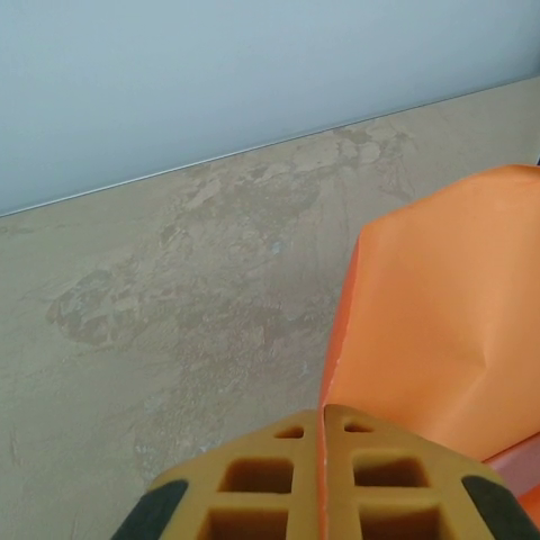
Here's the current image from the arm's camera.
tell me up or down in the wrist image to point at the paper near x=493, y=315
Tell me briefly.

Up.

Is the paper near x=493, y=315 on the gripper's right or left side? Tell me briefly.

Hmm, right.

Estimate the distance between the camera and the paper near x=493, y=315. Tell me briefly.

Around 9.7 cm.

